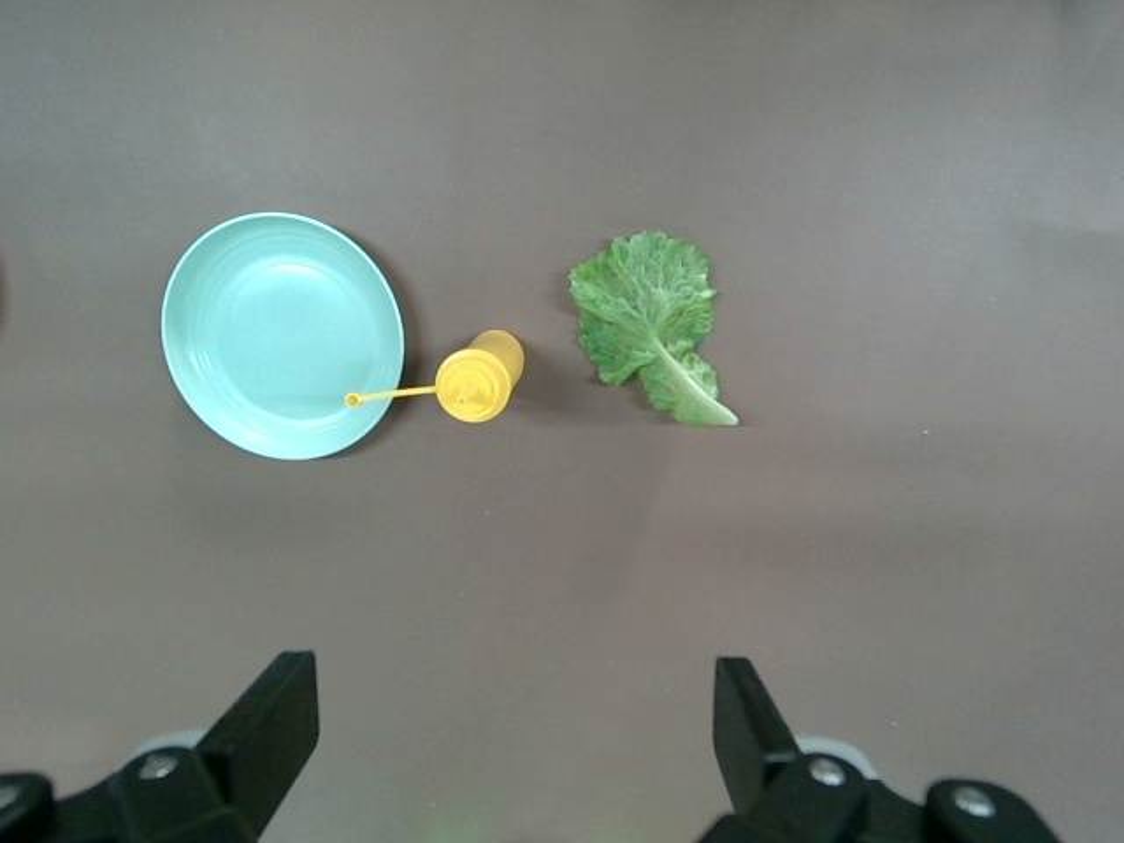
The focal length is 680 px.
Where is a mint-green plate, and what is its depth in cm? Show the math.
Location: (278, 320)
Endpoints: (282, 213), (282, 457)
Span in pixels = 457 - 213 = 244 px
True span ≈ 19.8 cm
Depth = focal length * true span / span in pixels = 680 * 19.8 / 244 = 55.2 cm
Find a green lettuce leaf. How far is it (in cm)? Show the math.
Location: (641, 294)
Endpoints: (633, 235), (663, 410)
Span in pixels = sqrt((663 - 633)^2 + (410 - 235)^2) = 178 px
True span ≈ 14.1 cm
Depth = focal length * true span / span in pixels = 680 * 14.1 / 178 = 53.9 cm
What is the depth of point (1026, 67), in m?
0.507
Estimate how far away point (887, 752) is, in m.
0.640
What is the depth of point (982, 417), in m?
0.566
